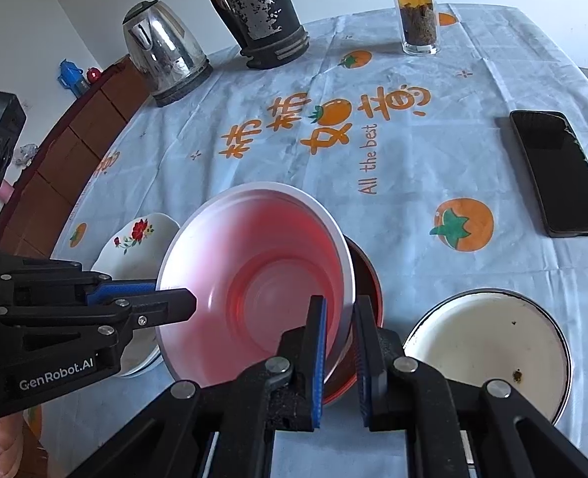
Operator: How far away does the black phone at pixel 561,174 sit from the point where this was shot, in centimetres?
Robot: 20.0 cm
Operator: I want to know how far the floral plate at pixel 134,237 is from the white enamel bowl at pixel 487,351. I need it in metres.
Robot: 0.366 m
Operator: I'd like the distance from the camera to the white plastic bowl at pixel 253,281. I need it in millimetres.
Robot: 197 mm
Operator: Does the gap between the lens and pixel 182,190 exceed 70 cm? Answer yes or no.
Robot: no
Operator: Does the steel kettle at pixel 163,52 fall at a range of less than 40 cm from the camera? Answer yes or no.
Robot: no
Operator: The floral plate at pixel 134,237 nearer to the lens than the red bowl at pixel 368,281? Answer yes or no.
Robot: no
